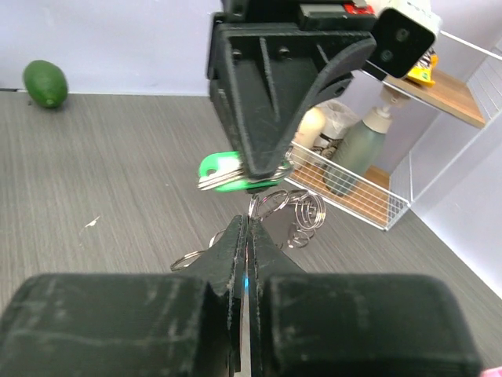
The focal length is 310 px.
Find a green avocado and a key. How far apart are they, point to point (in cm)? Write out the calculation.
Green avocado: pixel (44, 82), depth ≈ 49.2 cm
Key: pixel (220, 170), depth ≈ 15.7 cm
Offset across the image ≈ 35.9 cm
Depth offset = 49.2 − 15.7 = 33.5 cm
Distance = √(offset across the image² + depth offset²) = √(35.9² + 33.5²) = 49.1 cm
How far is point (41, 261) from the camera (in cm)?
34.2
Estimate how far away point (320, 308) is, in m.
0.03
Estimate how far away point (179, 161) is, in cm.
53.4
